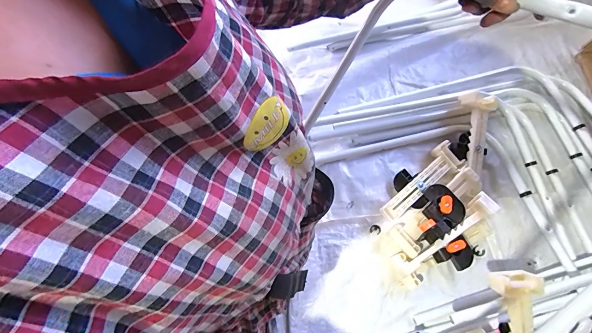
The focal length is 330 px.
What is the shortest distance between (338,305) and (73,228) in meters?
0.510

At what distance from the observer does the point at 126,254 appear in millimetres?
155

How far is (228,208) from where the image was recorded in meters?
0.197

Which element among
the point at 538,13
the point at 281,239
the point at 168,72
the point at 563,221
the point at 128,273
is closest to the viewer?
the point at 168,72

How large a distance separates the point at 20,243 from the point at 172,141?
0.074 metres

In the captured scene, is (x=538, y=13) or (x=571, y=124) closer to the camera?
(x=538, y=13)

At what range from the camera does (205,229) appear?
181 millimetres

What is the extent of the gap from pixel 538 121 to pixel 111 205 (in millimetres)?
827

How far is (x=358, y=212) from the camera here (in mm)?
625

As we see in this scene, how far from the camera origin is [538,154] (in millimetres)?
657

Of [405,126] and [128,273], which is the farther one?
[405,126]

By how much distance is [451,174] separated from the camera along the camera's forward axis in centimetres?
64.4

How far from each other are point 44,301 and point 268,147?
0.143 m

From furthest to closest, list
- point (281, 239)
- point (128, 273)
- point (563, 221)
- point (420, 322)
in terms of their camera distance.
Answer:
point (563, 221) → point (420, 322) → point (281, 239) → point (128, 273)

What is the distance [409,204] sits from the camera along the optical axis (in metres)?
0.596

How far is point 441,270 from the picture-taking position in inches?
23.33

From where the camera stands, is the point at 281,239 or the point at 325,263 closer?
the point at 281,239

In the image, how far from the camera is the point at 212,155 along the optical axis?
194mm

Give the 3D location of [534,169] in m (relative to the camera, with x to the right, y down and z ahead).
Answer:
(0.467, 0.005, 0.645)

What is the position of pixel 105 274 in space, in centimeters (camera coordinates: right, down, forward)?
(-8.5, 4.8, 14.7)

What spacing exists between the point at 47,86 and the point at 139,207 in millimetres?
60

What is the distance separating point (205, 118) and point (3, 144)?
0.077 meters

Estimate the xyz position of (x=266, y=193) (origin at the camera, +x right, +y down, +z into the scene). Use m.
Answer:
(-0.020, 0.019, 0.226)
